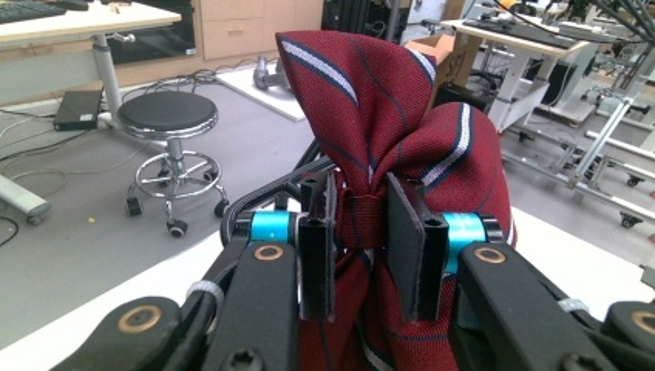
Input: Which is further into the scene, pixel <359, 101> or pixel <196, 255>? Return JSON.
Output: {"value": "pixel <196, 255>"}
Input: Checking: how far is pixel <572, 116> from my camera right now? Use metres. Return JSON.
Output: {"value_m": 2.733}
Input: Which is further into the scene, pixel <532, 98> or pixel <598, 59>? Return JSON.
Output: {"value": "pixel <598, 59>"}
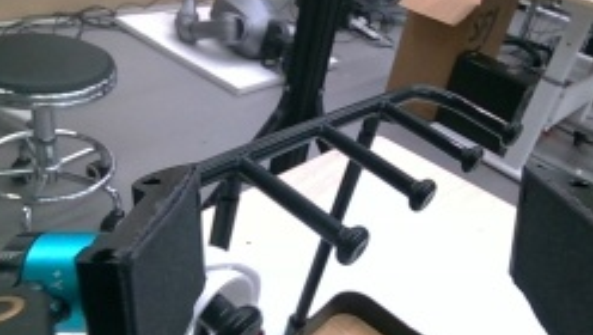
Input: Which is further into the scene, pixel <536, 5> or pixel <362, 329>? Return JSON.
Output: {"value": "pixel <536, 5>"}
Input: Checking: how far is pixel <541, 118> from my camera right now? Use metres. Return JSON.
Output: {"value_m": 1.828}
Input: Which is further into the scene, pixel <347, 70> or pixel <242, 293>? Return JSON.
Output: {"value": "pixel <347, 70>"}
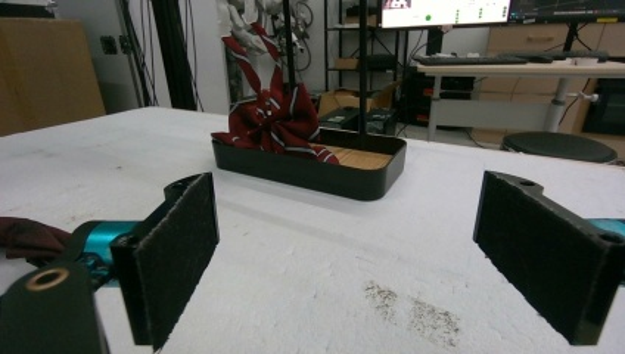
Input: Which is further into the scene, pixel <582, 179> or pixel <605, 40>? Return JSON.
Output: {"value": "pixel <605, 40>"}
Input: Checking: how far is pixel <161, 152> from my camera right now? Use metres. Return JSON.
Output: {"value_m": 0.416}
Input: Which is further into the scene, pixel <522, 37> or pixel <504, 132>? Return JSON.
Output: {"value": "pixel <504, 132>"}
